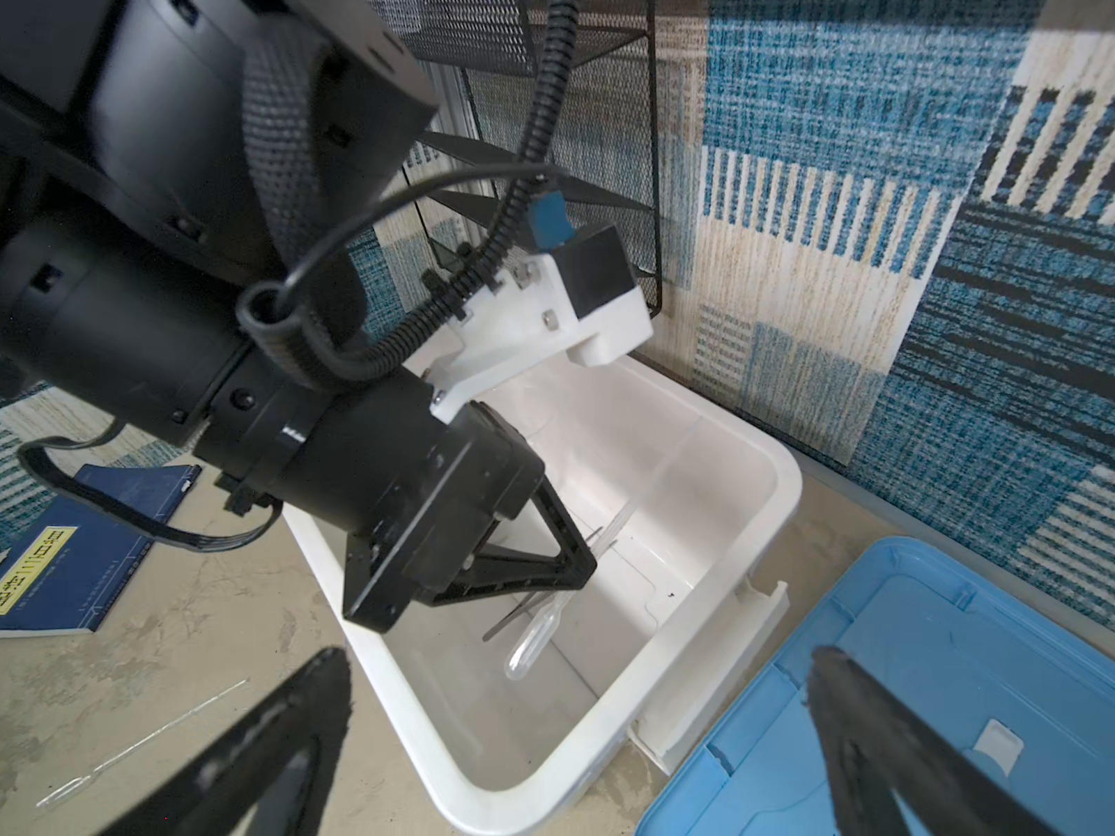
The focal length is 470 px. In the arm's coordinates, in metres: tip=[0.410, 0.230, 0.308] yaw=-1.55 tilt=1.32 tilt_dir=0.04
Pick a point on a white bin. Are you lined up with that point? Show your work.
White bin: at (668, 622)
Where the gripper would land if it went straight down: below the picture
Error right in the picture ≈ 0.034 m
Error up in the picture ≈ 0.065 m
Picture right, in the arm's axes = (cos(yaw), sin(yaw)) = (cos(-1.55), sin(-1.55)) = (0.021, -1.000)
Picture up, in the arm's axes = (-sin(yaw), cos(yaw)) = (1.000, 0.021)
Move = error right × picture right + error up × picture up = 0.034 × (0.021, -1.000) + 0.065 × (1.000, 0.021) = (0.066, -0.033) m
Goal = tip + move = (0.410, 0.230) + (0.066, -0.033) = (0.476, 0.197) m
Length of the move = √(0.066² + (-0.033)²) = 0.074 m
Lined up (within 0.02 m)? 0.074 ≥ 0.02, so no
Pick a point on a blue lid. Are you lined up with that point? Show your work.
Blue lid: at (1114, 764)
Where the gripper would land if it went straight down: below the picture
Error right in the picture ≈ 0.316 m
Error up in the picture ≈ 0.043 m
Picture right, in the arm's axes = (cos(yaw), sin(yaw)) = (cos(-1.55), sin(-1.55)) = (0.021, -1.000)
Picture up, in the arm's axes = (-sin(yaw), cos(yaw)) = (1.000, 0.021)
Move = error right × picture right + error up × picture up = 0.316 × (0.021, -1.000) + 0.043 × (1.000, 0.021) = (0.050, -0.315) m
Goal = tip + move = (0.410, 0.230) + (0.050, -0.315) = (0.460, -0.085) m
Length of the move = √(0.050² + (-0.315)²) = 0.319 m
Lined up (within 0.02 m)? 0.319 ≥ 0.02, so no
